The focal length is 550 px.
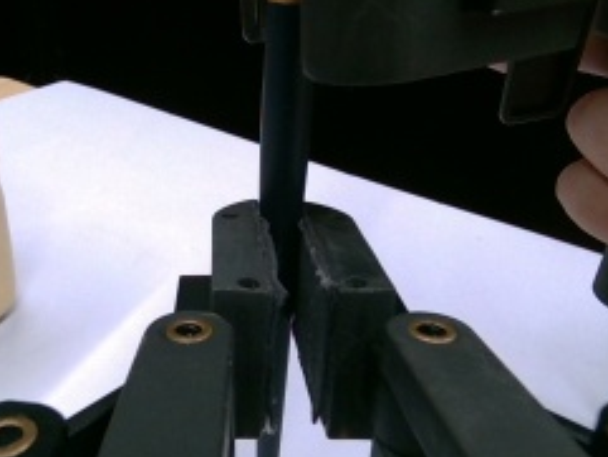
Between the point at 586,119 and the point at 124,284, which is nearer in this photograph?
the point at 586,119

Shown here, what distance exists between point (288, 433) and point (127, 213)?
7.52 inches

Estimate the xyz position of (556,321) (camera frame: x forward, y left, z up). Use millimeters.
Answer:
(351, -152, -57)

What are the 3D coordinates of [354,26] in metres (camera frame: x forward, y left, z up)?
(0.069, -0.006, 0.024)

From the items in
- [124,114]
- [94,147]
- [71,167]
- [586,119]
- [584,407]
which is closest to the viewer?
[586,119]

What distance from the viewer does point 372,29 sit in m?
0.069

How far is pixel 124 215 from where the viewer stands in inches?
14.05

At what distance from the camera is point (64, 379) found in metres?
0.244

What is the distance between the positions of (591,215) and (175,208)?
0.915 ft

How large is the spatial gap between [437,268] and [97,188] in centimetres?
24.2

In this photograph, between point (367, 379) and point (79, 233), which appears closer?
point (367, 379)

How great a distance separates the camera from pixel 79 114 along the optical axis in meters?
0.465

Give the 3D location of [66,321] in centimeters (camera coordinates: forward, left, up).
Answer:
(27.3, 12.4, -4.9)

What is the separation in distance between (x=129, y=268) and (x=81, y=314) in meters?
0.045

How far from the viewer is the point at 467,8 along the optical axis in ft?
0.244

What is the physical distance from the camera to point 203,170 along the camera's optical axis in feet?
1.393

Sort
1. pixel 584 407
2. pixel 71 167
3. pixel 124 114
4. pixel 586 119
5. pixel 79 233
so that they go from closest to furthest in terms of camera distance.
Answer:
pixel 586 119 → pixel 584 407 → pixel 79 233 → pixel 71 167 → pixel 124 114

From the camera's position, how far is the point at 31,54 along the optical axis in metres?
1.206

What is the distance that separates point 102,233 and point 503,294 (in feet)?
0.853

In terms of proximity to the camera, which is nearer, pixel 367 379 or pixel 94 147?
pixel 367 379

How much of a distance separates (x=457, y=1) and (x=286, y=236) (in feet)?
0.133

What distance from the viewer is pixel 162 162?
0.423 metres

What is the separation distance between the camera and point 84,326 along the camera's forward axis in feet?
0.895
